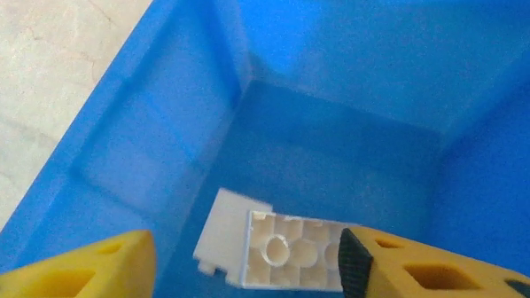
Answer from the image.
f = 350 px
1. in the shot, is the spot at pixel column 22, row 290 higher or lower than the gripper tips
lower
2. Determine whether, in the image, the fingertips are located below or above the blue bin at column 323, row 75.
below
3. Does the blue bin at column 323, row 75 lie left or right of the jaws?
right
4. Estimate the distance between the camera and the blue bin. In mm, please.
209 mm
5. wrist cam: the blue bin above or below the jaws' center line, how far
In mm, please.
up 2 mm
